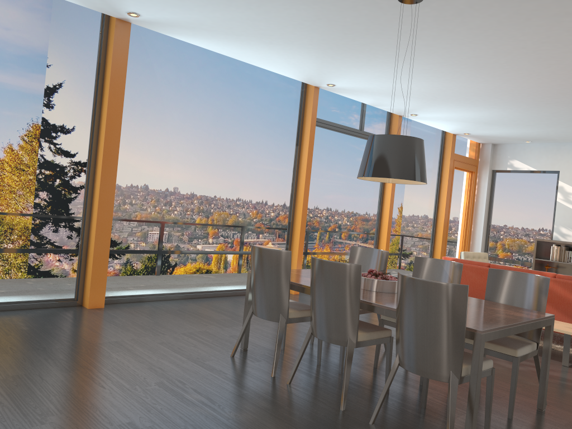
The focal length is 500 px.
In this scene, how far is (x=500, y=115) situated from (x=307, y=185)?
3489 mm

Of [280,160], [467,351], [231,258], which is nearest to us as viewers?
[467,351]

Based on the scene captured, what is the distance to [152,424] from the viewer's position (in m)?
2.81

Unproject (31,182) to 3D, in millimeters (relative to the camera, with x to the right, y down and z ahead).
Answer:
(-2592, -283, 5046)

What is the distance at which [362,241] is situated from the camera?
8808mm

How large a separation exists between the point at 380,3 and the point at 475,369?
10.1 ft

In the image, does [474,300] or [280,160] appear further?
[280,160]

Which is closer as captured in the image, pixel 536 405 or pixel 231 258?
pixel 536 405

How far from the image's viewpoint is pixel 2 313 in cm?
484

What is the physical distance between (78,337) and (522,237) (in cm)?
931

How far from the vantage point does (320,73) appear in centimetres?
671

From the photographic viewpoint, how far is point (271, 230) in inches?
288

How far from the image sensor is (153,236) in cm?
602

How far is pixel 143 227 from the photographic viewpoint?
592cm

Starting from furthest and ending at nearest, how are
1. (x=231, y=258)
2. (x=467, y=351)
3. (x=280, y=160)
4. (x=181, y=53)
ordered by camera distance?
(x=280, y=160) > (x=231, y=258) > (x=181, y=53) > (x=467, y=351)

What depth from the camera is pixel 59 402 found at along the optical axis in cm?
298

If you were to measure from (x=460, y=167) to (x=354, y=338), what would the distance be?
8.09 metres

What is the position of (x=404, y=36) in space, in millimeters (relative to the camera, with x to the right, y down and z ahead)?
(1198, -1766, 5023)

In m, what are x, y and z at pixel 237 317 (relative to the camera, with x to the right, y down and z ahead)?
(-0.56, 1.22, 5.65)

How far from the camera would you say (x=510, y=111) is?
7.82 meters

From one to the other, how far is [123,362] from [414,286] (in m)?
2.29

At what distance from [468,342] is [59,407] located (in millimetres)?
2813

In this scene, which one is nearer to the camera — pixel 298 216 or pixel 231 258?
pixel 231 258
